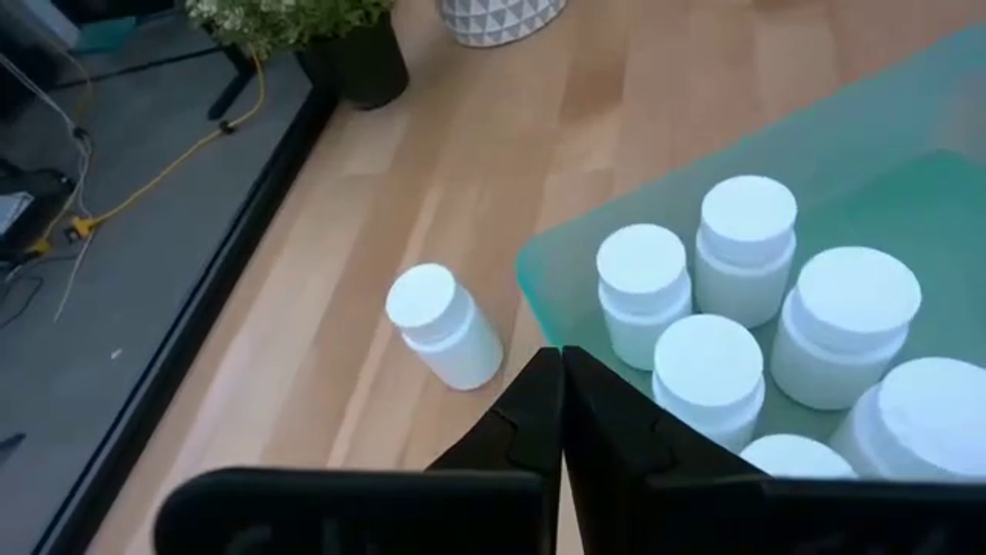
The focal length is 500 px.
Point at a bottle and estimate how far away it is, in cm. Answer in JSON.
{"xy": [436, 315], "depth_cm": 22.2}
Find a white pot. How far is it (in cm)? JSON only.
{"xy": [501, 30], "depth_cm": 45.0}
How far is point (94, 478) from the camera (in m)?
0.29
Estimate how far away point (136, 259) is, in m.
2.01
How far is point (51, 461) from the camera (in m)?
1.51
